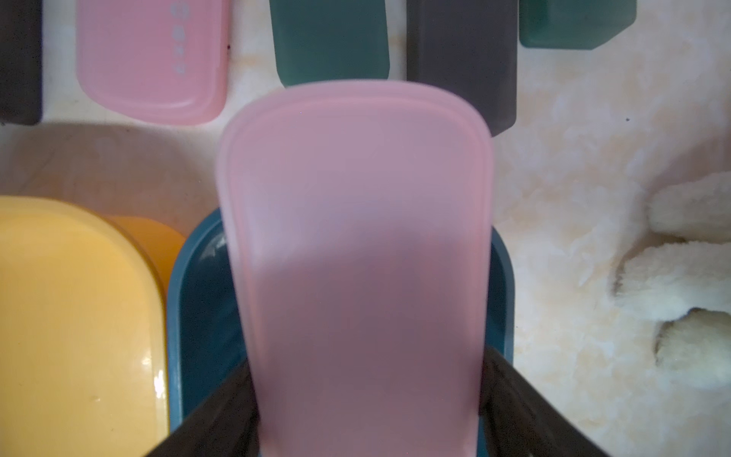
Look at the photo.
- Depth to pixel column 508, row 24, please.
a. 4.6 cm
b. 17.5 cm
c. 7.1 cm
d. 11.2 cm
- b. 17.5 cm
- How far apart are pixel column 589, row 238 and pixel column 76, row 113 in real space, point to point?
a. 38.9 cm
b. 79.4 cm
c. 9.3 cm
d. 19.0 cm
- a. 38.9 cm
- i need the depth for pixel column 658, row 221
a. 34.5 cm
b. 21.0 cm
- b. 21.0 cm
